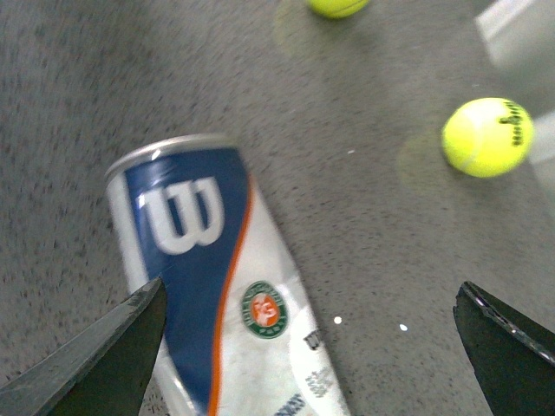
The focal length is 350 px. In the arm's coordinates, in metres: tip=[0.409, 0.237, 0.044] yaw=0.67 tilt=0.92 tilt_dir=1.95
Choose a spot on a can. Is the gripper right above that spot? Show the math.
Can: pixel (244, 351)
Going straight down, the gripper lands at: (236, 306)
Error right in the picture ~ 0.005 m
Error up in the picture ~ -0.021 m
Picture right, in the arm's axes = (cos(yaw), sin(yaw)) = (cos(0.67), sin(0.67)) = (0.784, 0.621)
Picture up, in the arm's axes = (-sin(yaw), cos(yaw)) = (-0.621, 0.784)
Move = error right * picture right + error up * picture up = 0.005 * (0.784, 0.621) + (-0.021) * (-0.621, 0.784) = (0.017, -0.013) m
New position = tip + move = (0.409, 0.237) + (0.017, -0.013) = (0.426, 0.224) m
Length of the move = sqrt(0.017**2 + (-0.013)**2) = 0.021 m
Lined up (within 0.02 m)? 0.021 >= 0.02, so no
